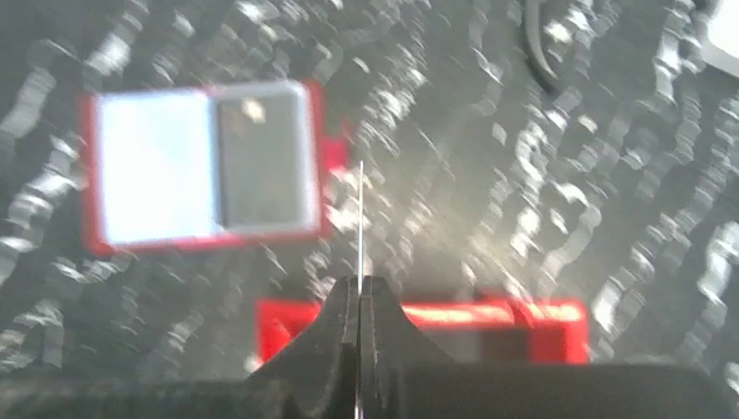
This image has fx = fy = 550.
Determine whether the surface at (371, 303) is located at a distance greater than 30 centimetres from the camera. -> No.
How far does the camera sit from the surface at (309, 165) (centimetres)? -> 36.5
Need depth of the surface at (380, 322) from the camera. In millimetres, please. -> 106
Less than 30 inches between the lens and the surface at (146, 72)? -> Yes.
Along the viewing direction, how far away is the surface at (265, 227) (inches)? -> 14.3
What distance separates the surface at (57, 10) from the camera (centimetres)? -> 37.4
